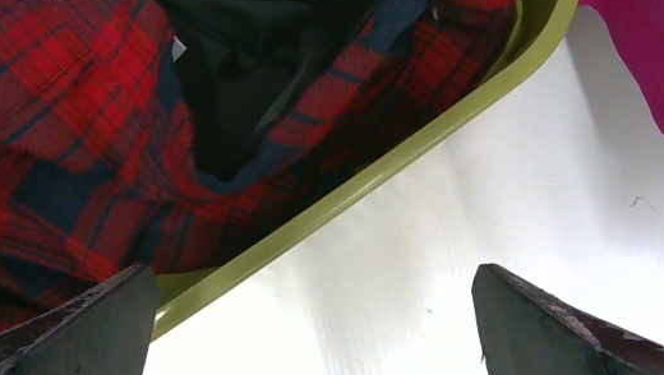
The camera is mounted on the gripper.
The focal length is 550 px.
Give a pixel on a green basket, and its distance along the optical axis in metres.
(384, 160), 0.21 metres
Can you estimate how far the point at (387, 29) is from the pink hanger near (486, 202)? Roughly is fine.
This image doesn't seem to have a pink hanger in it.
